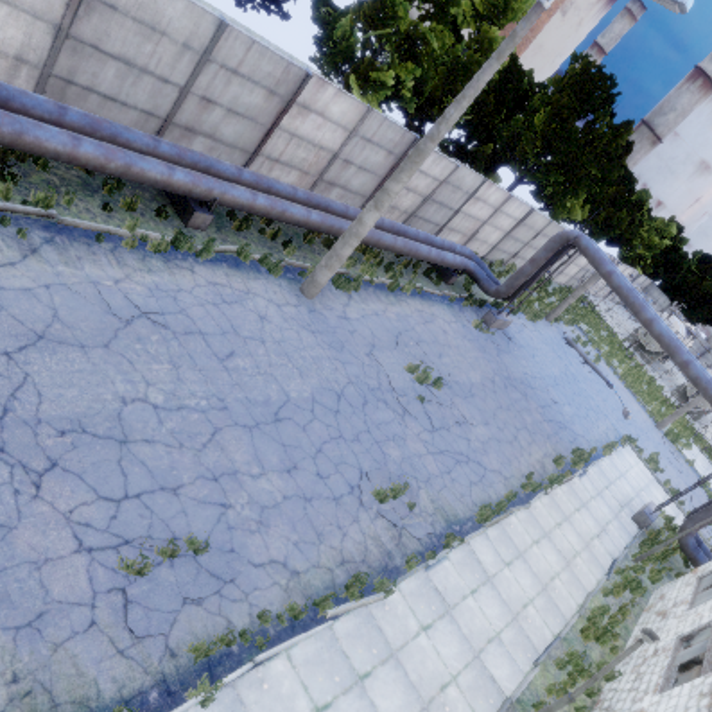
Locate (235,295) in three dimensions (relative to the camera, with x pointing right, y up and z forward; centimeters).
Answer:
(-275, 136, 1408)

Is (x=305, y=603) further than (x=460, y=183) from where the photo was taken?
No

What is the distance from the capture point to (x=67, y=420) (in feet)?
29.2

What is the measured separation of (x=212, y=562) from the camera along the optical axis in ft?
28.3

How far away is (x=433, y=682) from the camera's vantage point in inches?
376

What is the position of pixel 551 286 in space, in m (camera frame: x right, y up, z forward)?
(14.12, 4.87, 40.66)

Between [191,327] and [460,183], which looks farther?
[460,183]

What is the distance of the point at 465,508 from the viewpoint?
46.1 feet

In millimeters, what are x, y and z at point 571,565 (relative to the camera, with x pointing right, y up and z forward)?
(6215, -6053, 15462)

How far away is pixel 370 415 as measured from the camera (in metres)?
14.2

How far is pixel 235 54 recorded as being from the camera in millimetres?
15293

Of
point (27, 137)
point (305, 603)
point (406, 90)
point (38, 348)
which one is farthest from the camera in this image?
point (406, 90)

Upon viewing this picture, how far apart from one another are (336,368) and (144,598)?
7.98 m

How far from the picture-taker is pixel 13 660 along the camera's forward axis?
20.8 feet

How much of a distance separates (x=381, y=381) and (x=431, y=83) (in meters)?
16.0

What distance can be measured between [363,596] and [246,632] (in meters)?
2.31

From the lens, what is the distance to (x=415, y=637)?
10.0 metres

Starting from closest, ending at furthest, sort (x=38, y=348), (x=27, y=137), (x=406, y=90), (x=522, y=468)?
(x=38, y=348) → (x=27, y=137) → (x=522, y=468) → (x=406, y=90)

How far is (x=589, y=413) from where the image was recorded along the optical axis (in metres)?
26.4

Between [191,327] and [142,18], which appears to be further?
[142,18]

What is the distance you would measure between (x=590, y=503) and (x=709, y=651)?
8.75m

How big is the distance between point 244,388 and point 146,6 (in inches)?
330

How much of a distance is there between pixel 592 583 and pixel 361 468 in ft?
27.9
